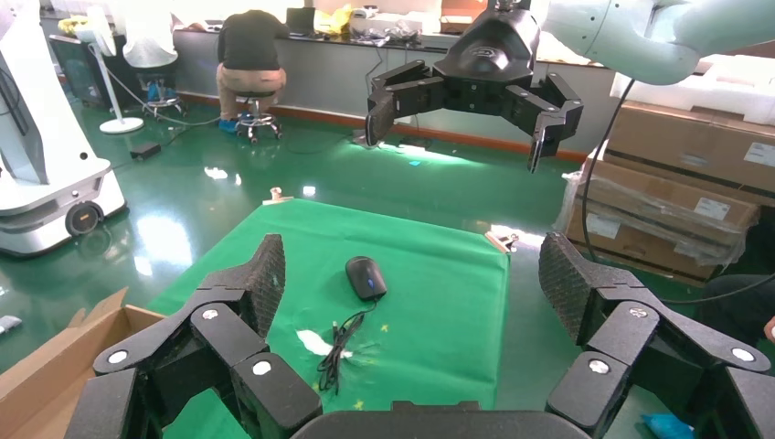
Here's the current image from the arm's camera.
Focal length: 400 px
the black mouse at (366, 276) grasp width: 57 mm
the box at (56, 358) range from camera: 520 mm
